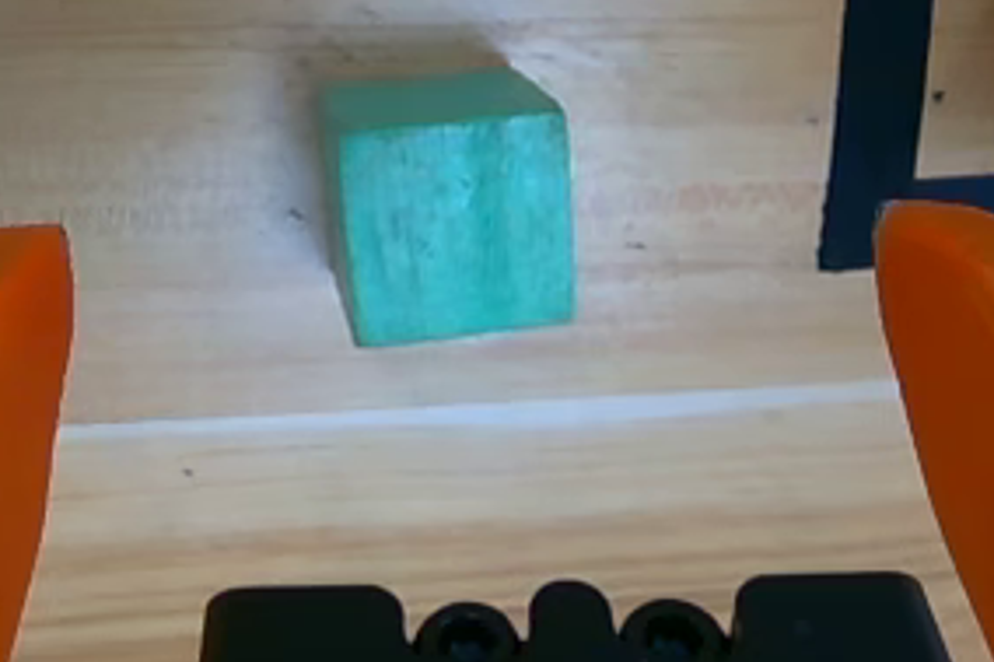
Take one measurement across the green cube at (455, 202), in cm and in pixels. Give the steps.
Real span ≈ 4.3 cm
Edge pixels: (333, 217), (573, 189)
Apparent span = √((573 - 333)² + (217 - 189)²) = 242 px
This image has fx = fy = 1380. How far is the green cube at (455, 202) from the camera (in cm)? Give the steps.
Distance from the camera = focal length × real span / apparent span = 1380 × 4.3 / 242 = 24.5 cm
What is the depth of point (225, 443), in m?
0.293
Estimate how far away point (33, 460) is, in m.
0.124
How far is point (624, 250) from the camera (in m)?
0.294
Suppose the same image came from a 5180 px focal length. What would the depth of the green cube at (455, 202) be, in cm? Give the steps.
Distance from the camera = focal length × real span / apparent span = 5180 × 4.3 / 242 = 92.0 cm
